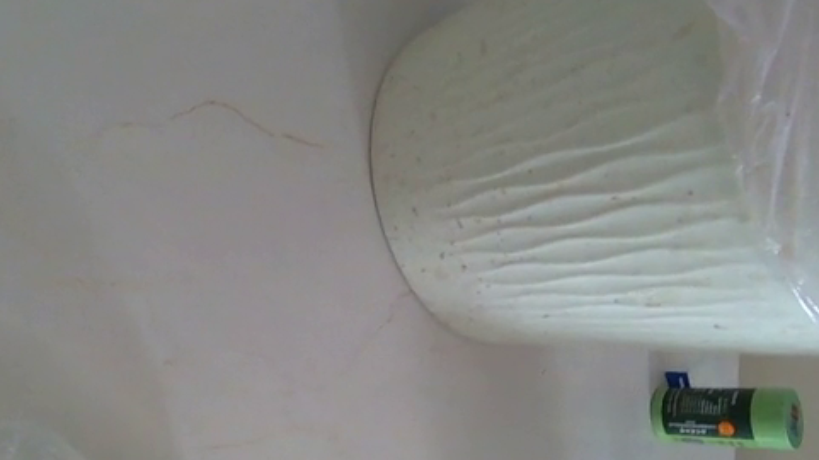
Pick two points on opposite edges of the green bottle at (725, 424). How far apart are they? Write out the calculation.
True span ≈ 4.8 cm
Opposite edges: (723, 445), (729, 390)
Apparent span = √((729 − 723)² + (445 − 390)²) = 55 px
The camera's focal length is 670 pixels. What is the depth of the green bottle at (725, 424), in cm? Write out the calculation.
Distance = focal length × true span ÷ apparent span = 670 × 4.8 ÷ 55 = 58.5 cm
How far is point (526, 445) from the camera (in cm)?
47.1
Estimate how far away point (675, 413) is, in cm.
58.8
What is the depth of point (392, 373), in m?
0.389
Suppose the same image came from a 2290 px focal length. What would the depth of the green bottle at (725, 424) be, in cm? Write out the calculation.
Distance = focal length × true span ÷ apparent span = 2290 × 4.8 ÷ 55 = 199.9 cm
